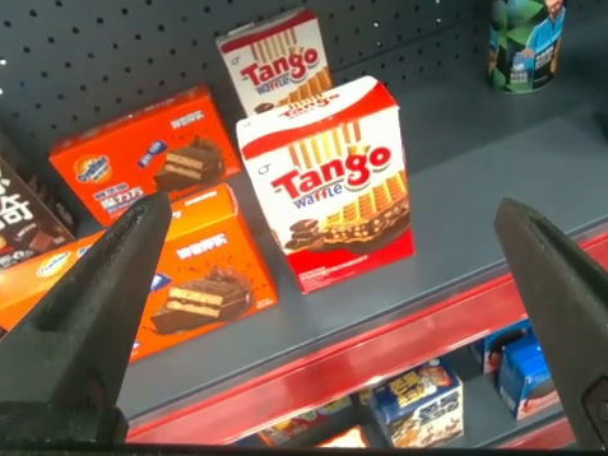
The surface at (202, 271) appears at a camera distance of 11.5 in.
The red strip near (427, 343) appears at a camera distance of 12.3 in.
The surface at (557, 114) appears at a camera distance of 16.7 in.
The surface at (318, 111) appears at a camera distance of 10.2 in.
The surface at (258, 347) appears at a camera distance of 12.3 in.
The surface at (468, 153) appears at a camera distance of 16.3 in.
